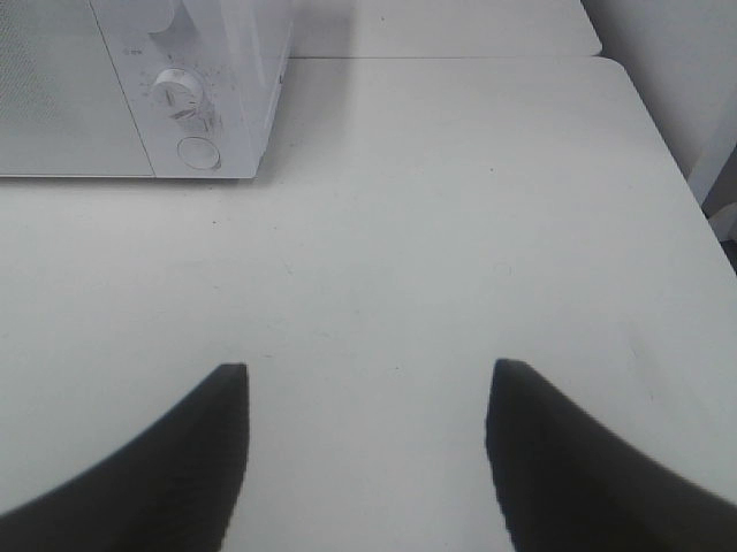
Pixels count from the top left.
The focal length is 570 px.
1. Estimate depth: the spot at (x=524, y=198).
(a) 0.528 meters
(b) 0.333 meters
a
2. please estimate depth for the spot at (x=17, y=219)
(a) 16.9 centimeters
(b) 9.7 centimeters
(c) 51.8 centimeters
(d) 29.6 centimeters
c
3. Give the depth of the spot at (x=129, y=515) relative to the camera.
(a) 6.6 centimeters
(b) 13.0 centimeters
a
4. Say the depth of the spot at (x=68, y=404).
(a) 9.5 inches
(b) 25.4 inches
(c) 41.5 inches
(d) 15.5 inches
d
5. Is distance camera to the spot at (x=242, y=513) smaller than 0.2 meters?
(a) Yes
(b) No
b
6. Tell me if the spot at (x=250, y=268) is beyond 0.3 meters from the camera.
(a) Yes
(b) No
a
